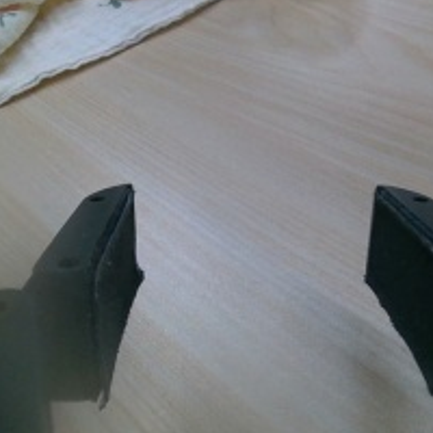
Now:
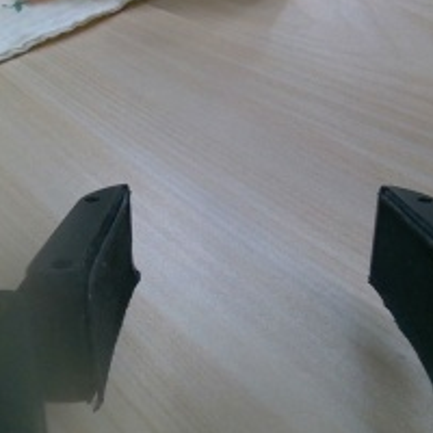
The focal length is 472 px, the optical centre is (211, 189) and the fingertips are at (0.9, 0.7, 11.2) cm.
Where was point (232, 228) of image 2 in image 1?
[216, 237]
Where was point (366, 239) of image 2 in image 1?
[345, 244]
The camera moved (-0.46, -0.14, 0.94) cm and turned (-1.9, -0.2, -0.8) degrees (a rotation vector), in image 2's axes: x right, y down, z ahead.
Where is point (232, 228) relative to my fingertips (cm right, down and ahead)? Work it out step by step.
In image 1: (216, 237)
Lens distortion: small
Corrected for the turn = (216, 237) rotated by (1.9, 0.2, 0.8) degrees = (217, 221)
Shift in x = 217 - 232 = -15 px
Pixels from centre = 217 - 211 = 6 px
Depth = (focal length * move right - pixels from centre * move ahead) / shift = (472 * (-0.46) - 6 * 0.94) / (-15) = (-217.12 - 5.64) / (-15) = -222.76 / (-15) = 14.9 cm
Right of the camera = (x - centre x) * depth / focal length = (232 - 211) * 14.9 / 472 = 0.7 cm
Down from the camera = (y - centre y) * depth / focal length = (228 - 189) * 14.9 / 472 = 1.2 cm
Offset = (right, down, depth) - fingertips = (0.7, 1.2, 14.9) - (0.9, 0.7, 11.2) = (-0.2, 0.5, 3.7) cm
Would the fingertips close on that exact spot? no
